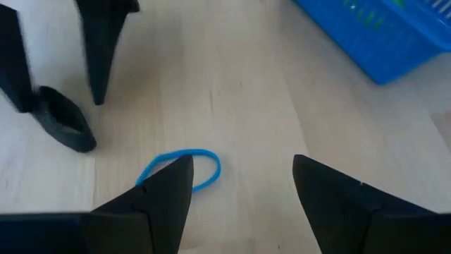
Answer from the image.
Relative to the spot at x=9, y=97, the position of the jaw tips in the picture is lower.
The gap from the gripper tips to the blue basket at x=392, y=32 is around 11.7 cm.
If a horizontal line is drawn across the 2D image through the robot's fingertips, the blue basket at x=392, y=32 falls above it.
